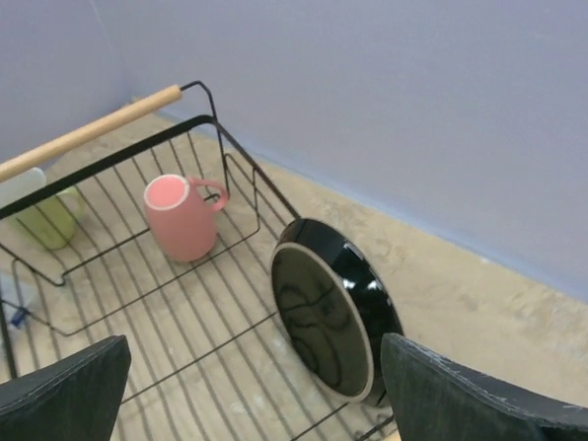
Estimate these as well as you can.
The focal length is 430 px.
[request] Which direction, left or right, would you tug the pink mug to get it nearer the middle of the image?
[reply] right
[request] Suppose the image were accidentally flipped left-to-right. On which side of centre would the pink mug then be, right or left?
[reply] right
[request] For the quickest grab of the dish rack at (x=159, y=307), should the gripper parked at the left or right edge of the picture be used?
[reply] left
